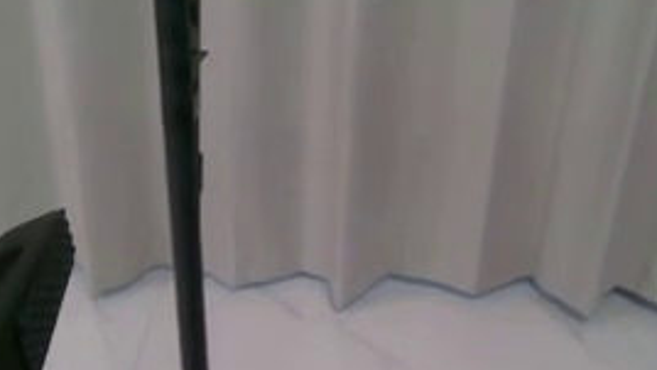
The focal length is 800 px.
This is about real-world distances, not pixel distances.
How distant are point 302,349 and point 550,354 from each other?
15.60 inches

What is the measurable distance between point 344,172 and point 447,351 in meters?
0.33

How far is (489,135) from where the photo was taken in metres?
1.26

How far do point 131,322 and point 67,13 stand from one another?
490 mm

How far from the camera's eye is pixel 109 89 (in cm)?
124.4

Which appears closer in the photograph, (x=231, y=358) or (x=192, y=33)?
(x=192, y=33)

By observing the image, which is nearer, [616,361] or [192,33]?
[192,33]

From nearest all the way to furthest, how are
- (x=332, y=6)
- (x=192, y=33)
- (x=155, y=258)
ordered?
(x=192, y=33) < (x=332, y=6) < (x=155, y=258)

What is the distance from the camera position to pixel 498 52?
1199mm

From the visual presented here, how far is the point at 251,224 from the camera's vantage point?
133.8 centimetres

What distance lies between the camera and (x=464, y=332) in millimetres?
1295

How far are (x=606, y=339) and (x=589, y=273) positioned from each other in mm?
113

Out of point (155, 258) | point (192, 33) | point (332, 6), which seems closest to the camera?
point (192, 33)

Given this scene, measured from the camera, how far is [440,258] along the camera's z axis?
4.560ft

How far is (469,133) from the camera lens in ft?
4.17

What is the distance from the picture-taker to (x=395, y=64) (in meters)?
1.24

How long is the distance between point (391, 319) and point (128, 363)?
433mm

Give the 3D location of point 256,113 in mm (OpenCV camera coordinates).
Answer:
(-113, -108, 1255)

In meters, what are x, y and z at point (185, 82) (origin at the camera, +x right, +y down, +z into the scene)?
(-0.095, -0.067, 0.533)

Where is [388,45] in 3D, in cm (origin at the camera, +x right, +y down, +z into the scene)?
(9.1, -20.7, 121.8)

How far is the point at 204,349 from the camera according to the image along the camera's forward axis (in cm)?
63.4

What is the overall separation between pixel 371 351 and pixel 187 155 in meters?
0.76
